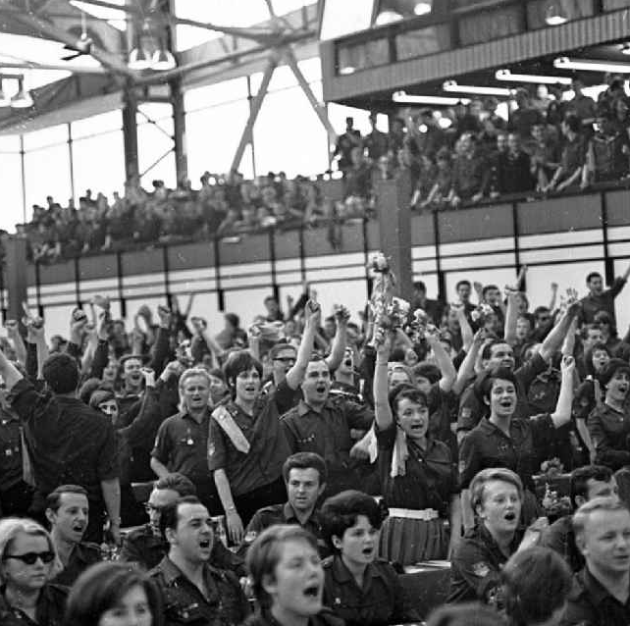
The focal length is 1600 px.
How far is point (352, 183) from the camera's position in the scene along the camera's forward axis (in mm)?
24479

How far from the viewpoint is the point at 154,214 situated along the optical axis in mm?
28775

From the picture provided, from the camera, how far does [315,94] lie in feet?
109

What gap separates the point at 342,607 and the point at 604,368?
5.73 meters

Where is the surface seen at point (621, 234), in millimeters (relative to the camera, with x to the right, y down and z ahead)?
(4040, -1028, 21174)

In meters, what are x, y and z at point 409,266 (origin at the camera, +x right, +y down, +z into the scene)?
(1.17, -0.57, 19.74)

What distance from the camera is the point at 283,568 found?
17.6 ft

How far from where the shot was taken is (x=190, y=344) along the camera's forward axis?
1854cm

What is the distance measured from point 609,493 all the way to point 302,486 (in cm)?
148

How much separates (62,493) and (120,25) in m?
32.2

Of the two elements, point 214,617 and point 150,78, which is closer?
point 214,617

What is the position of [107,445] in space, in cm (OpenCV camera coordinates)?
(-125, 80, 960)

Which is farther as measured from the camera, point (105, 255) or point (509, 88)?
point (105, 255)

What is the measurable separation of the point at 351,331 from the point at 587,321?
3757mm

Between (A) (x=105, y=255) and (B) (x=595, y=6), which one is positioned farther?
(A) (x=105, y=255)

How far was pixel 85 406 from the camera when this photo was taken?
9.63 m

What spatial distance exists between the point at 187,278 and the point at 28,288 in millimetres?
4909

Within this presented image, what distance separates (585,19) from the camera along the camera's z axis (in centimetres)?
2177

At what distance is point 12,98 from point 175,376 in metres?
15.6

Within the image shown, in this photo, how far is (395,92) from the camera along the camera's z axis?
83.5 feet

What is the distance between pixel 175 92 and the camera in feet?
125

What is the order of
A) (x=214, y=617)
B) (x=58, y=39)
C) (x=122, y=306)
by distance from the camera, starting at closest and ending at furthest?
(x=214, y=617) < (x=122, y=306) < (x=58, y=39)

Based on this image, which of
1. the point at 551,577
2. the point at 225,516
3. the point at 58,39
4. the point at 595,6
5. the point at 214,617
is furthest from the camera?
the point at 58,39
